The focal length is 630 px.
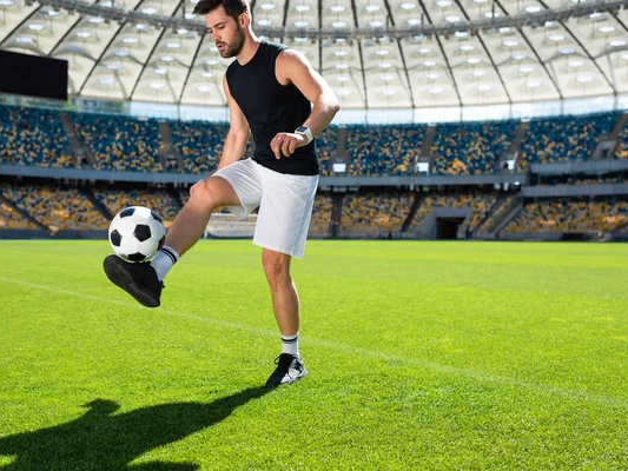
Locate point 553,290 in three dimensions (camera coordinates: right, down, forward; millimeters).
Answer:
(3585, 822, 9602)

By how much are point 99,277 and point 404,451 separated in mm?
9797

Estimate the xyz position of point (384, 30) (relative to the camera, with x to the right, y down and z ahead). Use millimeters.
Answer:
(4295, -12508, 38704)

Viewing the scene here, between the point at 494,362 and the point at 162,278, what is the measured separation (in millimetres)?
2267

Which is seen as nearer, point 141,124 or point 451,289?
point 451,289

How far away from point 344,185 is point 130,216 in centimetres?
5169

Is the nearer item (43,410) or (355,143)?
(43,410)

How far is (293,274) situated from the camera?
492 inches

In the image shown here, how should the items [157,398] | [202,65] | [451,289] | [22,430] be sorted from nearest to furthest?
[22,430] < [157,398] < [451,289] < [202,65]

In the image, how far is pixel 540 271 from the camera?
1398cm

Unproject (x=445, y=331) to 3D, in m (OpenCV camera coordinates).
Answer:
(1.15, 0.84, 5.56)

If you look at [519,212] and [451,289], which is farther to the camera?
[519,212]

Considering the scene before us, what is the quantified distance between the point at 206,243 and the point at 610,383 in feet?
108

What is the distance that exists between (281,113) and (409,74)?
44921 mm

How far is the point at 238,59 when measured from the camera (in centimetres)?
389

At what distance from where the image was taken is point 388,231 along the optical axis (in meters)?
50.8

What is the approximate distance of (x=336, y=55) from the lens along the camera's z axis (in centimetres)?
4383

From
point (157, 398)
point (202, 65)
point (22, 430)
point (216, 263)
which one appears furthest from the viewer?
point (202, 65)

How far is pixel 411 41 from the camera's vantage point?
41.7 m

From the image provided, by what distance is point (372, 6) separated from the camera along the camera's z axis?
37.3 metres

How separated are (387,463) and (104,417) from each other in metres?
1.37

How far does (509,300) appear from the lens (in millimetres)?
8107

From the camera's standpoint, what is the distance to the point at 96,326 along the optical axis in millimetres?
5702
